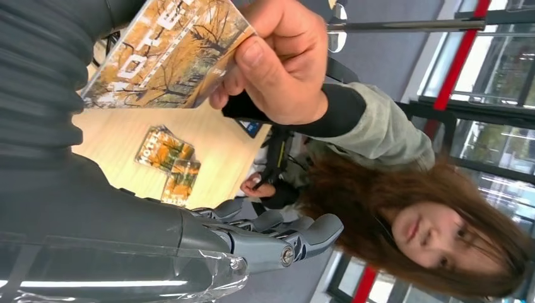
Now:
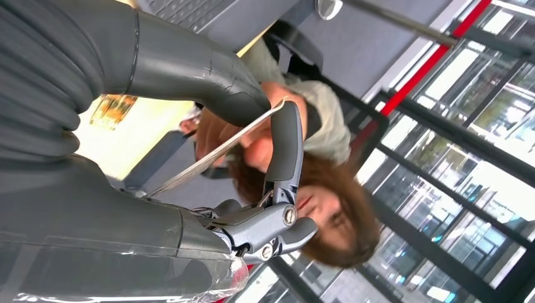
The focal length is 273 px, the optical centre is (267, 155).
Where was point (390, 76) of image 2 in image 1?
[415, 85]
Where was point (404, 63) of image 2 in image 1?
[422, 69]
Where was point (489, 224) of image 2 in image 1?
out of view
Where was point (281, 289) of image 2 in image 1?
out of view
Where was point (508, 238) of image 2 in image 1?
out of view
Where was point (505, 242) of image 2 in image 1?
out of view
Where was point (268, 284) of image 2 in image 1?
out of view
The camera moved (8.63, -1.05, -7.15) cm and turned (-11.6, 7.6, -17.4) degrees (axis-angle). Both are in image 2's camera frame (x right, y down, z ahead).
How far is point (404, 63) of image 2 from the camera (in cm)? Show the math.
Same point in image 1: (422, 69)
Lens distortion: small
With the camera's turn undone = (422, 69) rotated by (11.6, -7.6, 17.4) degrees = (412, 60)
Shift in x = 412 - 404 = 8 px, too small to triangulate
Depth by eye ≈ 352.8 cm
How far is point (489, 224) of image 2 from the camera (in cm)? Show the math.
Same point in image 1: out of view, so can't triangulate
Depth by eye ≈ 283.3 cm
